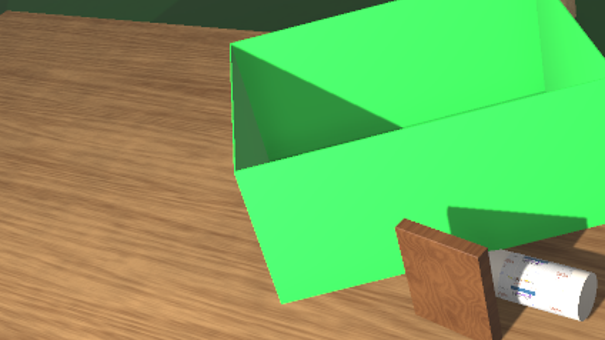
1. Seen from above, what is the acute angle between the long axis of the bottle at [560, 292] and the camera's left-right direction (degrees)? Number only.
36
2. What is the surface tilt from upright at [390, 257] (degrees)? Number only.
0
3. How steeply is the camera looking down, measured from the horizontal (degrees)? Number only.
34
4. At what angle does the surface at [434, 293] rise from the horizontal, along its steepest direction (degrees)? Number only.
90
